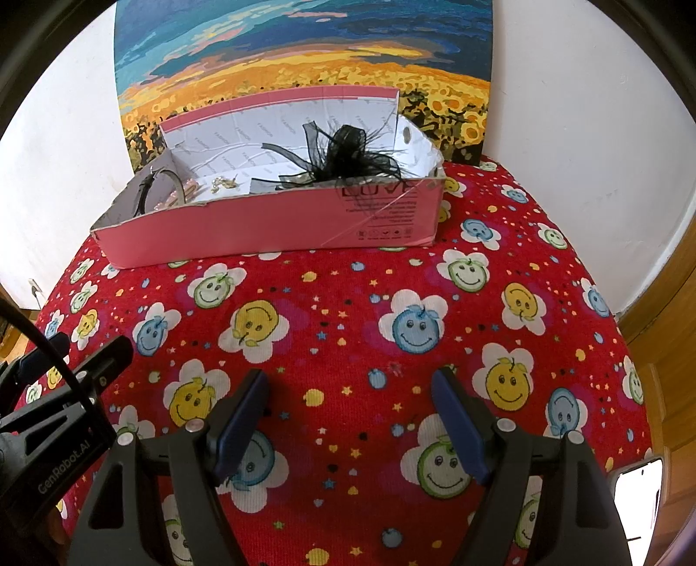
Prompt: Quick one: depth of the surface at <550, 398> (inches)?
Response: Approx. 4.2 in.

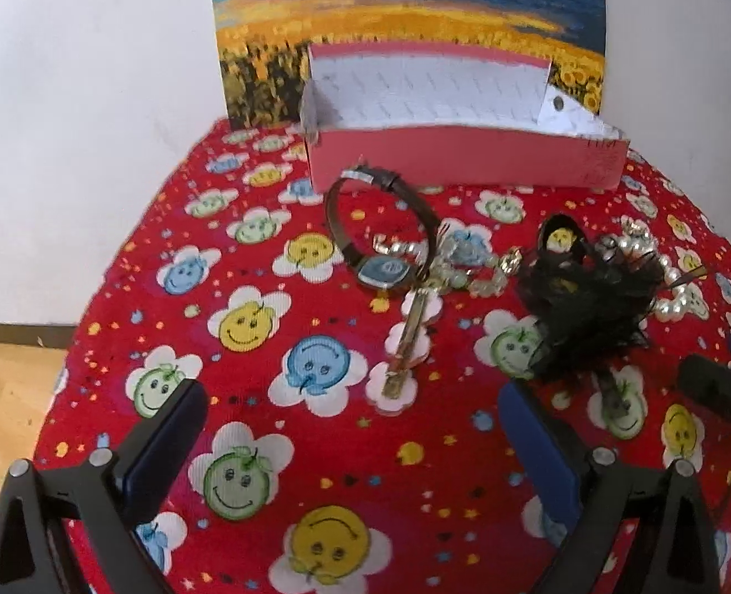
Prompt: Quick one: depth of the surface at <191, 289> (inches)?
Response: Approx. 6.7 in.

